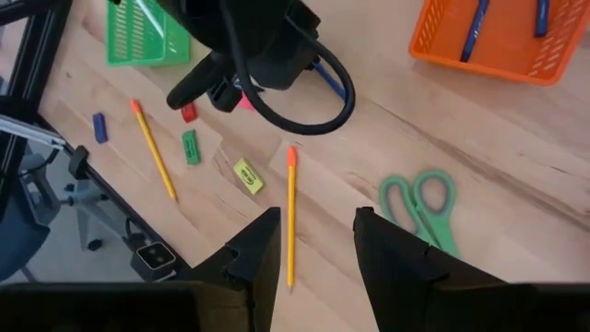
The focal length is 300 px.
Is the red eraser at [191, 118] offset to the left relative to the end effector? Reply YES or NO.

YES

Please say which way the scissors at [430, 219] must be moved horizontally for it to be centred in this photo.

left

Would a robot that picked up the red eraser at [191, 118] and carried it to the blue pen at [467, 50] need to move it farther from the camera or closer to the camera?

closer

